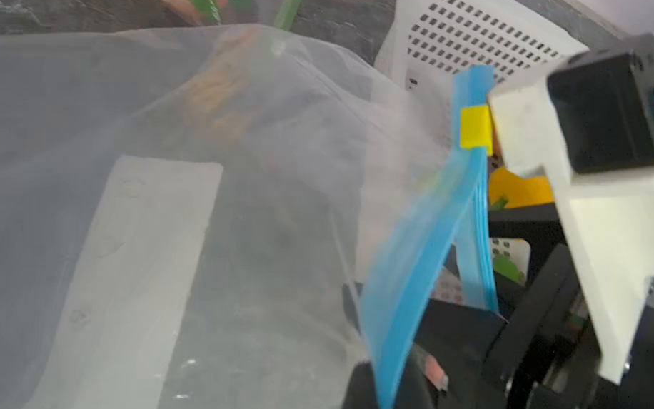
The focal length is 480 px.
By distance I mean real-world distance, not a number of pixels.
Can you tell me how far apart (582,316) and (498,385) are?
3.5 centimetres

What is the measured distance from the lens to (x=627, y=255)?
13.2 centimetres

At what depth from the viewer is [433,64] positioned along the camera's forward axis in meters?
0.469

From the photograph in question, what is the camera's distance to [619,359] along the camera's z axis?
135 mm

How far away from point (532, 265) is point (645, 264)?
3.9 cm

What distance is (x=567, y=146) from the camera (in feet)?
0.415

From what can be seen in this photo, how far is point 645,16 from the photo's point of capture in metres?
0.681

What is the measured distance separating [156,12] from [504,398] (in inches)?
13.88

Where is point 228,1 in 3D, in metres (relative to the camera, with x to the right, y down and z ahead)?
(-0.071, -0.139, 0.339)

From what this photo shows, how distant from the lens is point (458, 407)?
152mm

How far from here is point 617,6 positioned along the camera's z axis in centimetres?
67.6

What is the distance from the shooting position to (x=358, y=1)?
0.465 metres

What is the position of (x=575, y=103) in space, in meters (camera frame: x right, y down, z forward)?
(0.066, -0.025, 0.120)

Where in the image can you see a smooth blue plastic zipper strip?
(404, 279)

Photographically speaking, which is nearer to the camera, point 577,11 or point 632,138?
point 632,138

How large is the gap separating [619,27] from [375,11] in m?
0.498
